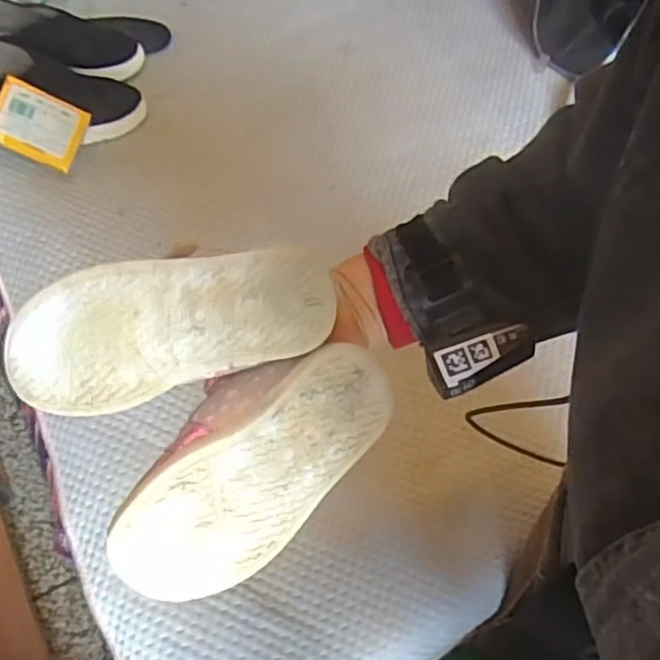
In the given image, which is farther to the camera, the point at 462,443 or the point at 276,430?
the point at 462,443

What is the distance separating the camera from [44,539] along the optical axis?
1277 mm

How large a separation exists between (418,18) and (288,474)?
1019 millimetres

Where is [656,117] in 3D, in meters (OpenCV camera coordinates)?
(0.101, -0.066, 0.211)

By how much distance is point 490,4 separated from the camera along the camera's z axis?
1.158 metres

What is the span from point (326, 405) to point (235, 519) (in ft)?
0.243

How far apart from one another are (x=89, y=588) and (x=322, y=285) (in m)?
0.509

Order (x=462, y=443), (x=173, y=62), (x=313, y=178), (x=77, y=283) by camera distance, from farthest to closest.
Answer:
(x=173, y=62), (x=313, y=178), (x=462, y=443), (x=77, y=283)

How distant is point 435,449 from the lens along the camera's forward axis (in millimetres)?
767

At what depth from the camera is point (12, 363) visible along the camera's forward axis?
0.340m

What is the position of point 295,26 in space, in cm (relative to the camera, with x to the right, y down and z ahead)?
(-5.8, -51.1, 113.4)

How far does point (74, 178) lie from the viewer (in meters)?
0.922

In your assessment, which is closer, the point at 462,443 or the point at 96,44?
the point at 462,443

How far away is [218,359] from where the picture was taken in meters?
0.345

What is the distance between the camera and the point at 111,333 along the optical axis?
1.104ft

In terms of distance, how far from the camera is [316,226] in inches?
37.58

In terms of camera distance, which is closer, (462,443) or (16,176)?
(462,443)

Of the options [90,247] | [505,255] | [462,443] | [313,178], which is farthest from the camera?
[313,178]

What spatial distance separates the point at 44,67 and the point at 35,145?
14.9 cm

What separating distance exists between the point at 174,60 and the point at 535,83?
0.577 metres

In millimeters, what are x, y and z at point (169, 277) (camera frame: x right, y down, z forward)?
(-81, -26, 338)

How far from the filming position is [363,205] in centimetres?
96.9

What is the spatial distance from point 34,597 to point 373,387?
1127mm
